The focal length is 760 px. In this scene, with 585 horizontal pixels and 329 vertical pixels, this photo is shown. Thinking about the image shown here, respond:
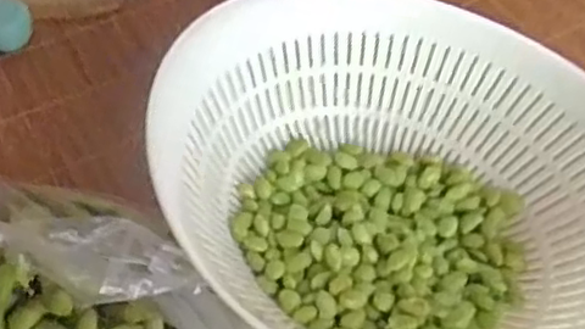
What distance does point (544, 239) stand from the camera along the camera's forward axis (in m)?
0.485

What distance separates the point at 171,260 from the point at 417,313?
135 mm

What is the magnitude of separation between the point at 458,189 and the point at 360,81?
94 millimetres

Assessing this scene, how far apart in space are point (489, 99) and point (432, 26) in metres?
0.058

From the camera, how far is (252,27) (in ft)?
1.580

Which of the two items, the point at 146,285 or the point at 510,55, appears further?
the point at 510,55

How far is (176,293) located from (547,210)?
0.770ft

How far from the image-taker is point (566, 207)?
48.2 centimetres

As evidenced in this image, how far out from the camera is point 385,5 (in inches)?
20.16

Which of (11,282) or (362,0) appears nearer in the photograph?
(11,282)

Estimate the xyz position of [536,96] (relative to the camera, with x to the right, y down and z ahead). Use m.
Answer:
(0.141, -0.040, 0.501)

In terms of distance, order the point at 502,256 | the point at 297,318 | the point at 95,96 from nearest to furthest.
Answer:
the point at 297,318 → the point at 502,256 → the point at 95,96

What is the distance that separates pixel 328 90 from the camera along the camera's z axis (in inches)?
20.69

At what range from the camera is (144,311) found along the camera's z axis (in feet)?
1.313

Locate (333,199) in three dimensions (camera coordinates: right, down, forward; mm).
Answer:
(23, 22, 488)

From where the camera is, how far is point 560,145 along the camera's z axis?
493 mm

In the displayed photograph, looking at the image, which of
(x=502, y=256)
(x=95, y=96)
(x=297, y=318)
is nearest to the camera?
(x=297, y=318)

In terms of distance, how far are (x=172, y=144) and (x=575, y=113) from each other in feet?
0.769

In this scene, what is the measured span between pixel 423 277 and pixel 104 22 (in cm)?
32.0

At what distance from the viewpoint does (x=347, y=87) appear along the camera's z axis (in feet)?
1.726

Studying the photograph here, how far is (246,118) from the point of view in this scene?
1.637ft

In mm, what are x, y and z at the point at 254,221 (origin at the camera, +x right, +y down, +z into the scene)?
(-24, 34, 469)

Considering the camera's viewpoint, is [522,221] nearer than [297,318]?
No
